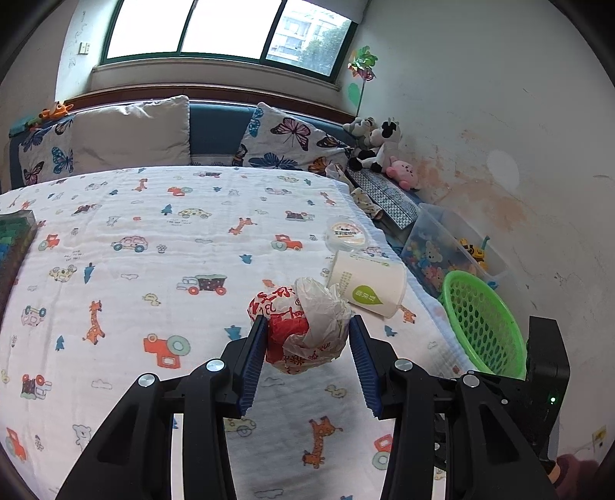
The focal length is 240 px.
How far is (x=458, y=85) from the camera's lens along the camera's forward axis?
790 mm

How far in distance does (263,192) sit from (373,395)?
415 mm

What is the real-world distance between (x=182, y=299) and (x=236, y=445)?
0.495 ft

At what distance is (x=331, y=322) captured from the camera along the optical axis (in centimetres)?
11.5

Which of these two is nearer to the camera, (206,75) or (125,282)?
(125,282)

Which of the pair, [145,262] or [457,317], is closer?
[145,262]

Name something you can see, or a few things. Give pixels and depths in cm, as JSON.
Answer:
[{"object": "crumpled red-and-white wrapper", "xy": [303, 327], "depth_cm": 11.3}]

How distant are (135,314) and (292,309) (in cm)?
17.6

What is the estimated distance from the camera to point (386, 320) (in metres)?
0.281

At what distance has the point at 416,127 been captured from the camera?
1108 mm

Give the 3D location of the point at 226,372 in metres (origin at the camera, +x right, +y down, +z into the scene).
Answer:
(-0.027, 0.037, 0.071)

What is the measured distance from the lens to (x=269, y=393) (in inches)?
7.01

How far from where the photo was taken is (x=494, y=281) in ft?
2.087

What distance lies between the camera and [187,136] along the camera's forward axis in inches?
34.48

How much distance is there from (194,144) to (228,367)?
117.7 centimetres

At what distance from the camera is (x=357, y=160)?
49.18 inches

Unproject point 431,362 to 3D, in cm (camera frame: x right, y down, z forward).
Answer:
(15.7, 12.6, 24.8)

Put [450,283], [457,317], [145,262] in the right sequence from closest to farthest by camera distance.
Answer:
1. [145,262]
2. [450,283]
3. [457,317]
